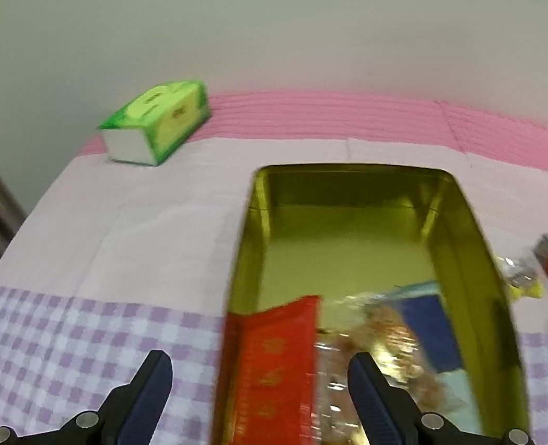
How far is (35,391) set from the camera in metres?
0.19

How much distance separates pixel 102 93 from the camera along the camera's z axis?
0.53m

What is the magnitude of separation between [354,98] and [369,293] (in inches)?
13.67

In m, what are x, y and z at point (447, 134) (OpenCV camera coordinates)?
(0.240, -0.130, 0.390)

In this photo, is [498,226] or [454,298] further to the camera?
[498,226]

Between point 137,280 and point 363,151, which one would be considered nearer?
point 137,280

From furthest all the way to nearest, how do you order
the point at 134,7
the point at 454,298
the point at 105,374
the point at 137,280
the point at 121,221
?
the point at 134,7 > the point at 121,221 > the point at 137,280 > the point at 454,298 > the point at 105,374

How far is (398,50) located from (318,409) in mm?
486

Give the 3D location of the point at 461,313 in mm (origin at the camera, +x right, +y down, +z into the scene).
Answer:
(146, 65, 210)

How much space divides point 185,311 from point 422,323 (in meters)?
0.17

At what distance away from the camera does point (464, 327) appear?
0.20 m

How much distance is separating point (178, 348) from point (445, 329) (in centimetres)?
19.1

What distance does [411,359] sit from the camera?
0.16 meters

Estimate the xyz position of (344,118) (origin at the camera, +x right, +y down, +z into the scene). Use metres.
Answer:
(0.098, -0.147, 0.426)

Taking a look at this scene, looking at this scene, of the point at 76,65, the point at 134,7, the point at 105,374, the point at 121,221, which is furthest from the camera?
the point at 76,65

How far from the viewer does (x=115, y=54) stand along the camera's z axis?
470mm

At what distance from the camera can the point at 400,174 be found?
0.27 m

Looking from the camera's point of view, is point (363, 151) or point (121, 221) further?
point (363, 151)

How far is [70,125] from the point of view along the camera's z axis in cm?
58.5

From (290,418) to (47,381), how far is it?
0.680ft

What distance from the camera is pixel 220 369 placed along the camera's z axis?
0.15 meters

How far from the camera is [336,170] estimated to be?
0.27 metres

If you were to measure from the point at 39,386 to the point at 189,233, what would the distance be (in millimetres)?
200
